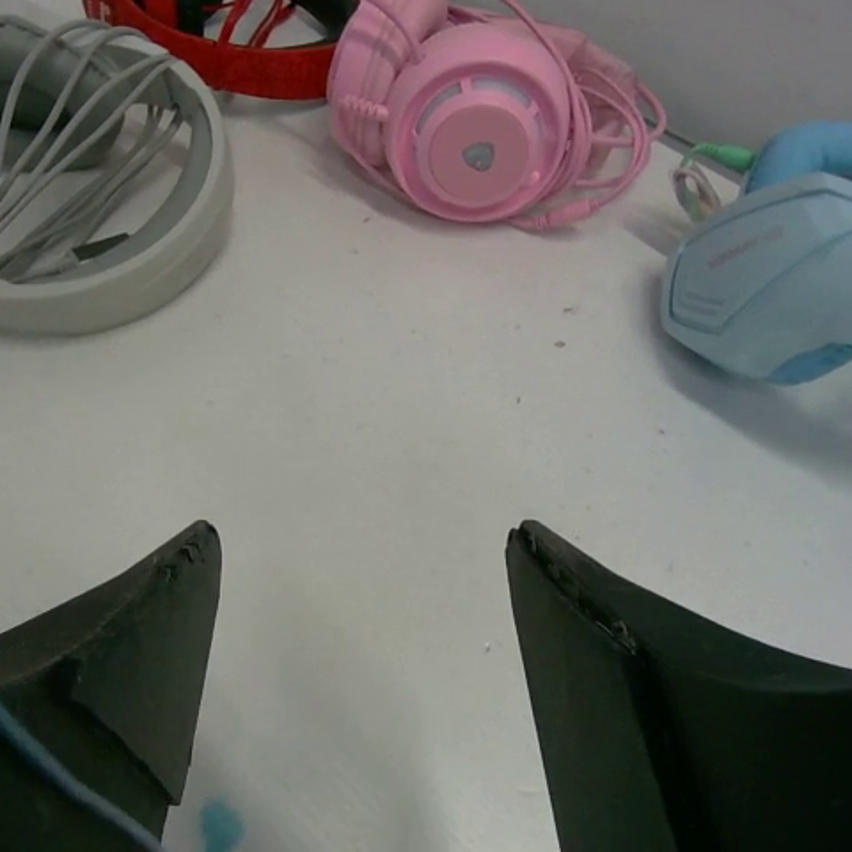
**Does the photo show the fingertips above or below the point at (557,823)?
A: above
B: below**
A: above

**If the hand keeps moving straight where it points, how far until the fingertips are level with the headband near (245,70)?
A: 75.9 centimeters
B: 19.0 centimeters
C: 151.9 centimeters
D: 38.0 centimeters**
D: 38.0 centimeters

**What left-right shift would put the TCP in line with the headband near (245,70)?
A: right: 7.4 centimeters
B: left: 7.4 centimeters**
B: left: 7.4 centimeters

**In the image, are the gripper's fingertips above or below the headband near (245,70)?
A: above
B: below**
B: below

